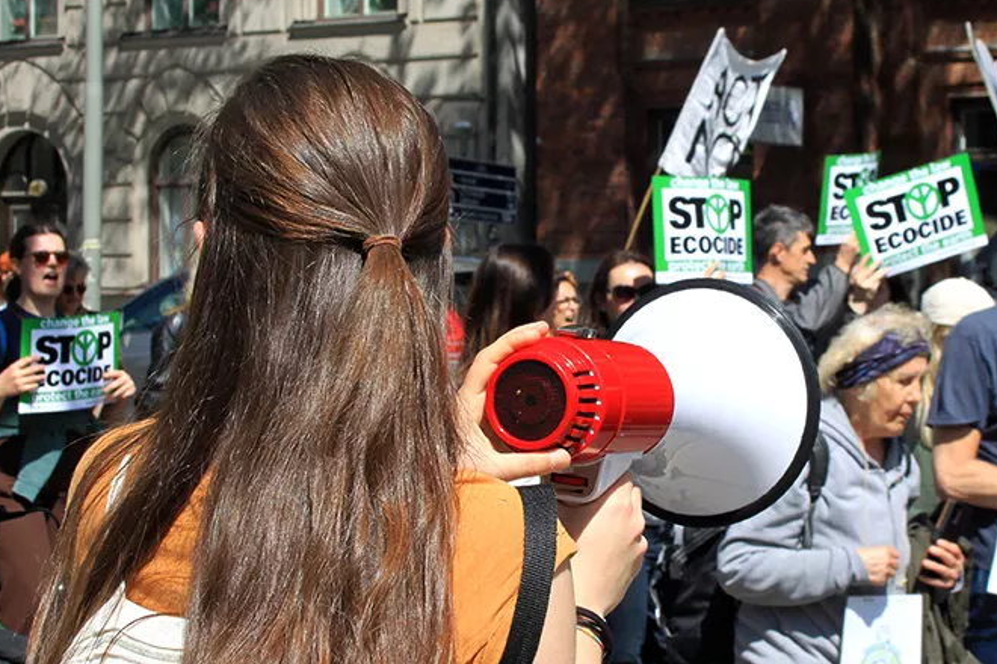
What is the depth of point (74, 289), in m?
5.96
